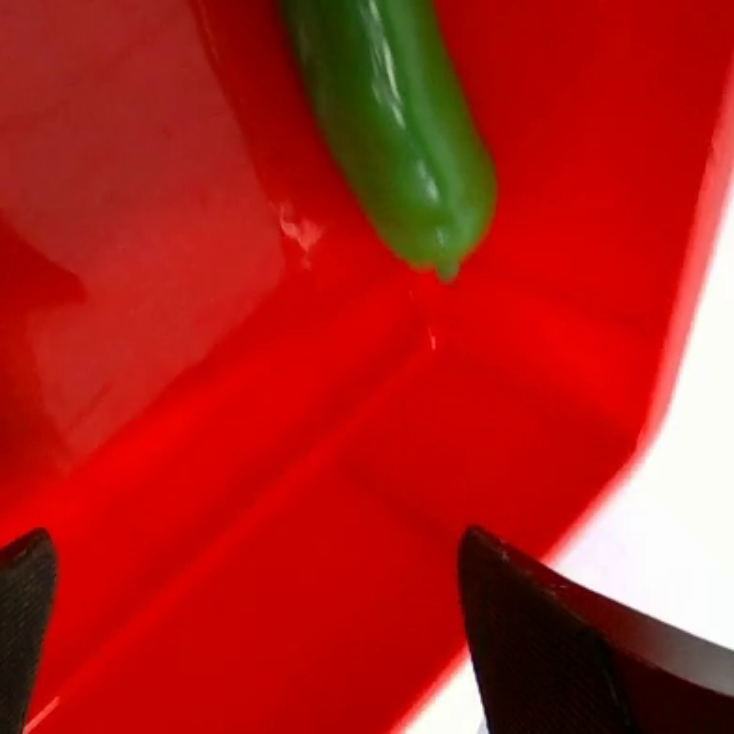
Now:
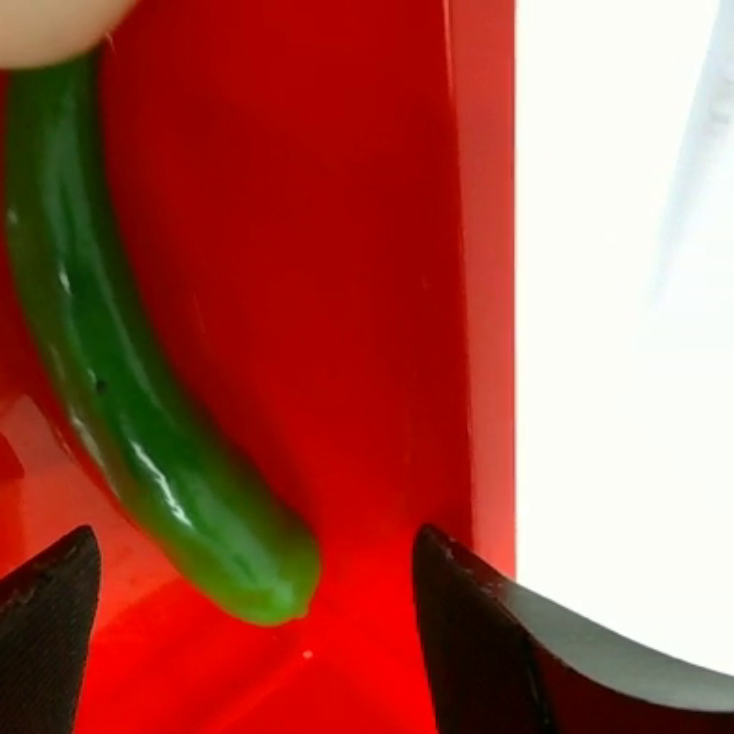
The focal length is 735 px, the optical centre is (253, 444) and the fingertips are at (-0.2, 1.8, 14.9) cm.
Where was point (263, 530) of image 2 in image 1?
[457, 141]
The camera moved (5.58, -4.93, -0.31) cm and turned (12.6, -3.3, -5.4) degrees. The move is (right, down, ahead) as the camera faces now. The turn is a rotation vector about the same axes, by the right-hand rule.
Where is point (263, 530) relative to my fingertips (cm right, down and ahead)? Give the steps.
In image 1: (457, 141)
Lens distortion: small
With the camera's turn undone = (457, 141) rotated by (-12.6, 3.3, 5.4) degrees = (509, 334)
Disparity in x = 509 − 263 = 246 px
Pixels from centre = 509 − 253 = 256 px
Depth = (focal length × move right − pixels from centre × move ahead) / disparity = (735 × 5.58 − 256 × (-0.31)) / 246 = (4101.3 − (-79.36)) / 246 = 4180.66 / 246 = 17.0 cm
Right of the camera = (x − centre x) × depth / focal length = (263 − 253) × 17.0 / 735 = 0.2 cm
Down from the camera = (y − centre y) × depth / focal length = (530 − 444) × 17.0 / 735 = 2.0 cm
Offset = (right, down, depth) − fingertips = (0.2, 2.0, 17.0) − (-0.2, 1.8, 14.9) = (0.4, 0.2, 2.1) cm
Would the fingertips close on that exact spot? maybe
